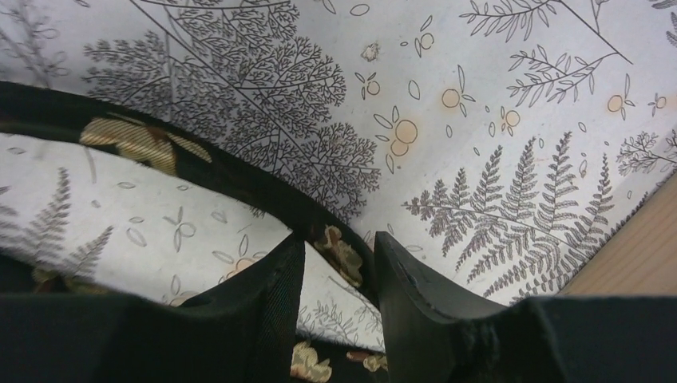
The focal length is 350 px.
Is my end effector aligned on the fabric located at 466,116 inside 3.4 centimeters?
A: Yes
B: No
-> B
how far forward along the approach axis is the fabric located at 466,116 relative to the finger tips
A: 2.2 centimeters
B: 4.5 centimeters
-> B
